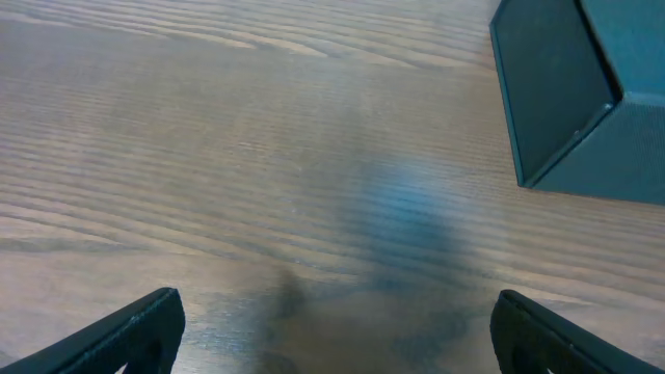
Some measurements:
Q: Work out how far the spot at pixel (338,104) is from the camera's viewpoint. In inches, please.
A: ~10.1 in
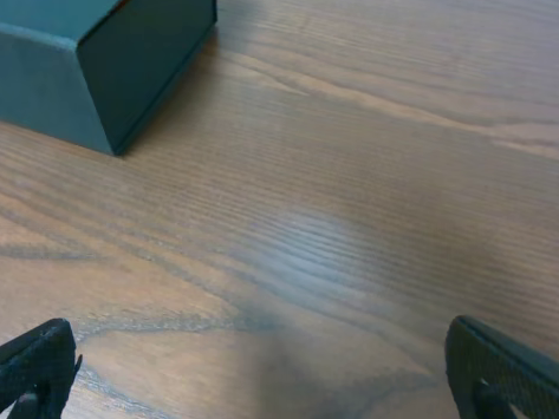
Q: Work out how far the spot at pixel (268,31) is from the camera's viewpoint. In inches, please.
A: ~13.6 in
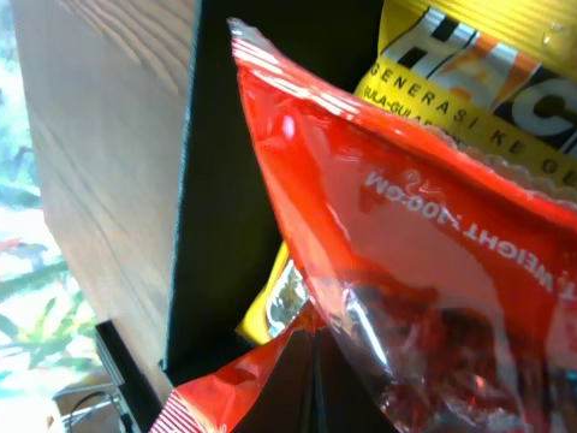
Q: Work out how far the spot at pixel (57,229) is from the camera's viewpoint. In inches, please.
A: ~28.1 in
